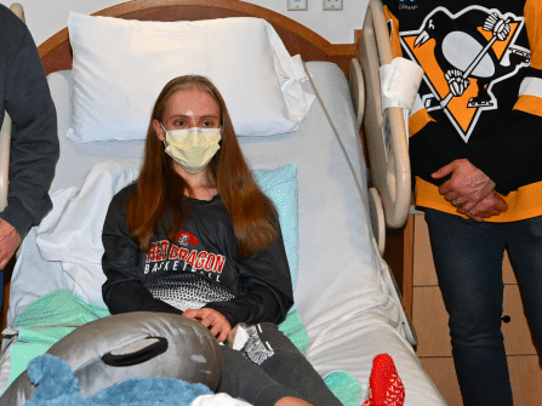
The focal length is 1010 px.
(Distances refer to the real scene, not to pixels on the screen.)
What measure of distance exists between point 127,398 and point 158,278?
0.70m

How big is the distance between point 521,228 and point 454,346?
1.09 feet

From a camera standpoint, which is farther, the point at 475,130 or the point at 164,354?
the point at 475,130

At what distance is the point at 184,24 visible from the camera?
9.44 ft

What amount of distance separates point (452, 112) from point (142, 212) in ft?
2.42

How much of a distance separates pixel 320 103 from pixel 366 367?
3.26ft

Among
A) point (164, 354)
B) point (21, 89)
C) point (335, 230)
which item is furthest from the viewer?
point (335, 230)

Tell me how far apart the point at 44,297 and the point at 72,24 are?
0.95 m

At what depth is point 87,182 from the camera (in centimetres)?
255

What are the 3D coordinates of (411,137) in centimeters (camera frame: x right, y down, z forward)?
(32, -15, 240)

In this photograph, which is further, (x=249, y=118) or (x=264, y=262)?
(x=249, y=118)

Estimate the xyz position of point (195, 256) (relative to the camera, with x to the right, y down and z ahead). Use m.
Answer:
(-0.17, 0.12, 2.20)

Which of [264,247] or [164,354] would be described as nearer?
[164,354]

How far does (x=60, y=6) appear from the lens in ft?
10.4

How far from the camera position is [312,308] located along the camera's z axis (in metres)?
2.45

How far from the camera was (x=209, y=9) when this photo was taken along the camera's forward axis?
3.18 meters

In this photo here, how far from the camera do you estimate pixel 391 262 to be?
300 centimetres

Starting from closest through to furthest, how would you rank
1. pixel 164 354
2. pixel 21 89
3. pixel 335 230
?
pixel 164 354, pixel 21 89, pixel 335 230

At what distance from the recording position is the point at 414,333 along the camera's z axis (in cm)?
270

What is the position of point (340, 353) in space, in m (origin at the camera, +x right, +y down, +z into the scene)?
(0.15, 0.33, 2.25)

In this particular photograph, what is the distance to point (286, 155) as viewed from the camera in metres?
2.78

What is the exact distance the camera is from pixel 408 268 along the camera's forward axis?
2.84m

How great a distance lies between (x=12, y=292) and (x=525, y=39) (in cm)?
134
